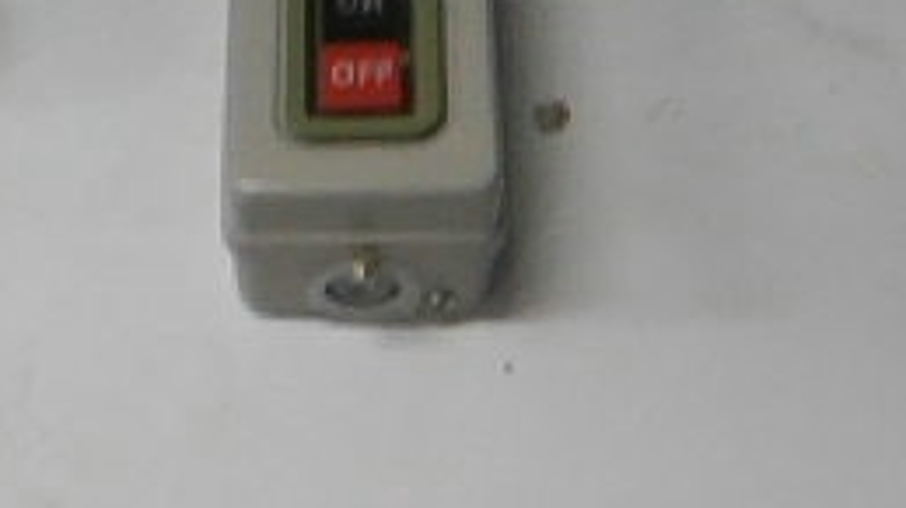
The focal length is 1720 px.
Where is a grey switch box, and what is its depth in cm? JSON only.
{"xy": [362, 169], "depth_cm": 35.1}
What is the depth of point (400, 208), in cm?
35.2
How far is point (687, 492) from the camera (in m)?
0.367
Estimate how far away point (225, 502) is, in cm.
36.7
